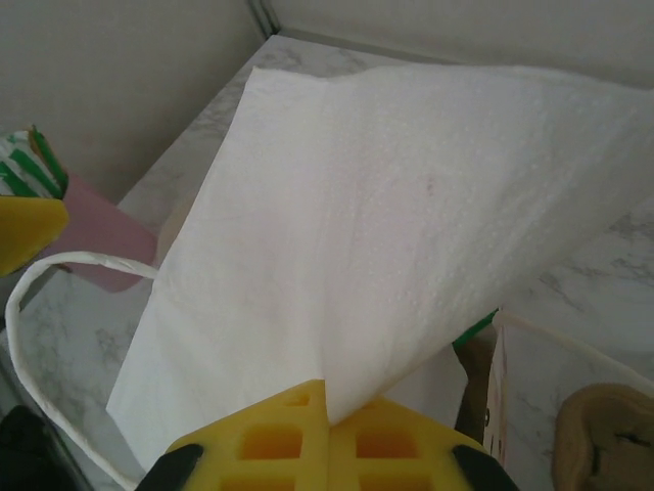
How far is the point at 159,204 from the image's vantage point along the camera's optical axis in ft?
2.107

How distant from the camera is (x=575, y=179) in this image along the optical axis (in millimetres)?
65

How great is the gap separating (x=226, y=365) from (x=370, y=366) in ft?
0.166

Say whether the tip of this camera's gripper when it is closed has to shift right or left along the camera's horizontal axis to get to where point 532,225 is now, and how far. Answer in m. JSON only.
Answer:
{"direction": "right", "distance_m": 0.033}

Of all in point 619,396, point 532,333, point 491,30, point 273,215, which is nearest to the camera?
point 273,215

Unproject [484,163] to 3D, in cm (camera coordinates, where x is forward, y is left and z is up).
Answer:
(6.8, -2.7, 1.4)

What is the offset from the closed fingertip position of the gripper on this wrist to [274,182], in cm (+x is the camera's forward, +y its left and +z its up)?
(1.3, 1.4, 5.3)

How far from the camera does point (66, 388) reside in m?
0.526

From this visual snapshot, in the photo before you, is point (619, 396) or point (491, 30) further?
point (491, 30)

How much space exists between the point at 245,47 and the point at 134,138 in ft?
0.944

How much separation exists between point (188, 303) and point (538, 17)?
21.55 inches

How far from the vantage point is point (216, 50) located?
2.464 feet

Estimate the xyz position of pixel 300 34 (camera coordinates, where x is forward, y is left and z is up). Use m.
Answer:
(0.751, 0.049, 0.403)

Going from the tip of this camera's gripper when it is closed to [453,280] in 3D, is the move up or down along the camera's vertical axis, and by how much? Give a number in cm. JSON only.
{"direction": "up", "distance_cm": 3.1}

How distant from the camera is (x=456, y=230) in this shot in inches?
2.69

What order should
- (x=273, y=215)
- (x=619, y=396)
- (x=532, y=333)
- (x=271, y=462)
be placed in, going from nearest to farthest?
(x=271, y=462)
(x=273, y=215)
(x=619, y=396)
(x=532, y=333)

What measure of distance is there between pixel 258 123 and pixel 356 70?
1.961ft

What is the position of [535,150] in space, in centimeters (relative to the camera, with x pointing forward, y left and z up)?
(6.5, -3.4, 1.6)

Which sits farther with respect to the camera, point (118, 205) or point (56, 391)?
point (118, 205)

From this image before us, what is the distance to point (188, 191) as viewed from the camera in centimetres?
63.3

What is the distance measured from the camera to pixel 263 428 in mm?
71

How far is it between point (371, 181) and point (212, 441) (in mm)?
54

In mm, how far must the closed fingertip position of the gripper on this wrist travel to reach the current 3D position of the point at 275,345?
20

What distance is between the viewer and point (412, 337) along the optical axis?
0.069 meters

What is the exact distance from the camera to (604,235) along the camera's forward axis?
0.406 meters

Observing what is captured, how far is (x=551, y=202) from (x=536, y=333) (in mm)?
368

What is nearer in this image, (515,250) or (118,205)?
(515,250)
